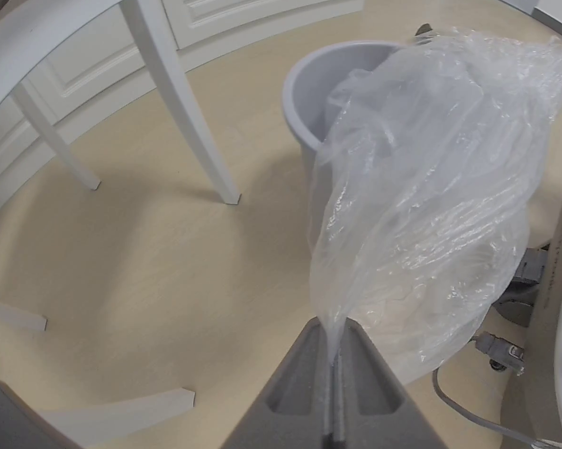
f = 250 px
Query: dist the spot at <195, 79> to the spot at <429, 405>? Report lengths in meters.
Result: 0.918 meters
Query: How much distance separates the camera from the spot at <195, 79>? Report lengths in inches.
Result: 25.8 inches
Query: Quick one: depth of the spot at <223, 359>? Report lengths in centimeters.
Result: 34.1 centimeters
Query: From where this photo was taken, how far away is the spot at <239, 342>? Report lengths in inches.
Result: 13.7 inches
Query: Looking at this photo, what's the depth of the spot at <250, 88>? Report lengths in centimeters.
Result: 59.3 centimeters
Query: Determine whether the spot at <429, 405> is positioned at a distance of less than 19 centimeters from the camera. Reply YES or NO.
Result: NO
